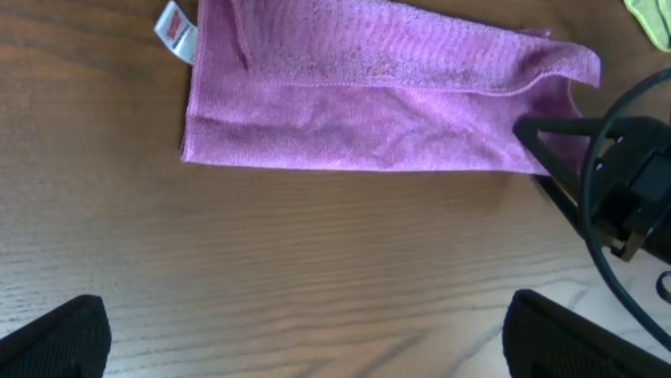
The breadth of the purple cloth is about four inches.
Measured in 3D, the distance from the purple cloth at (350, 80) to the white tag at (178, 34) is four inches.
